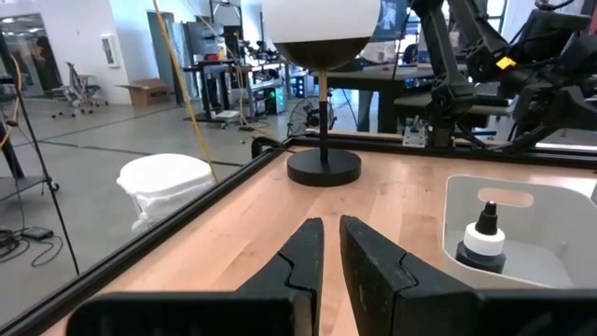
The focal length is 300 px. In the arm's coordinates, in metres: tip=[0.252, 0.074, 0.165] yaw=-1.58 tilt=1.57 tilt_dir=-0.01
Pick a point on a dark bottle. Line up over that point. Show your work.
Dark bottle: at (485, 240)
Going straight down, the gripper lands: below the picture
Gap right in the picture ≈ 0.139 m
Gap up in the picture ≈ 0.115 m
Picture right, in the arm's axes = (cos(yaw), sin(yaw)) = (cos(-1.58), sin(-1.58)) = (-0.009, -1.000)
Picture up, in the arm's axes = (-sin(yaw), cos(yaw)) = (1.000, -0.009)
Move = gap right × picture right + gap up × picture up = 0.139 × (-0.009, -1.000) + 0.115 × (1.000, -0.009) = (0.114, -0.140) m
Target = tip + move = (0.252, 0.074) + (0.114, -0.140) = (0.366, -0.066) m
Distance to move = √(0.114² + (-0.140)²) = 0.181 m
Lined up before moving (within 0.02 m)? 0.181 ≥ 0.02, so no
